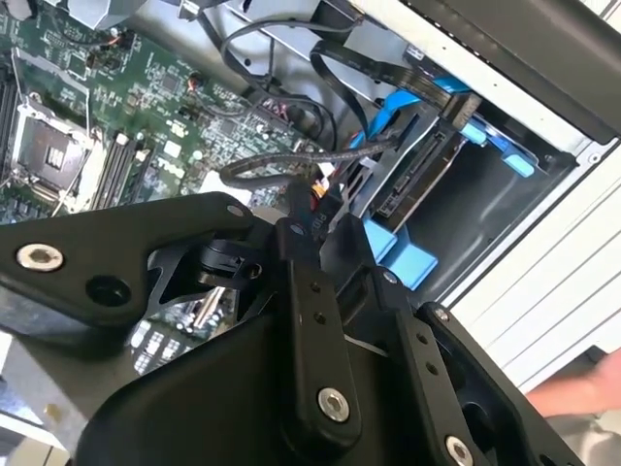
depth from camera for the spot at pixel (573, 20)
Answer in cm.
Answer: 15.7 centimetres.
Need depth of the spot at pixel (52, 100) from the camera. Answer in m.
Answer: 0.338 metres.
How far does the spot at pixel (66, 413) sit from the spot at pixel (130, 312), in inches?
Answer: 0.7 inches.
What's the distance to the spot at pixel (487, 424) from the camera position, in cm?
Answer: 9.3 centimetres.
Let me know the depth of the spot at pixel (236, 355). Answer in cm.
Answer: 7.5 centimetres.
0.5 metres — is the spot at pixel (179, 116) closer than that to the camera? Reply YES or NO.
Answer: YES.
